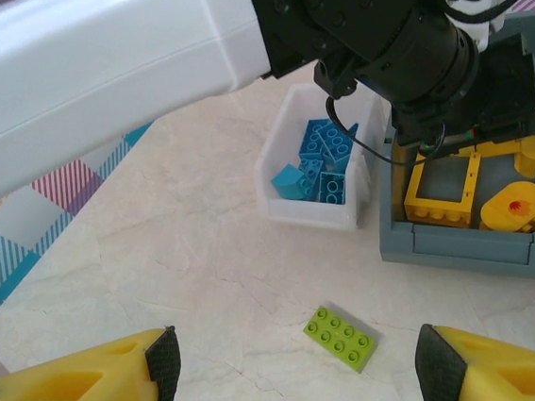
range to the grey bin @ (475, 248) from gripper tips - 10.7 inches.
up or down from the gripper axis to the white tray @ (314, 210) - Down.
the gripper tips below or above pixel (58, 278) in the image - Below.
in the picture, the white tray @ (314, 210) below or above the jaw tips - Above.
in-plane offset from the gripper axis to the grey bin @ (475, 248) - Right: 6.1 inches, then down: 3.9 inches.
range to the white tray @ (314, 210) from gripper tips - 12.6 inches.
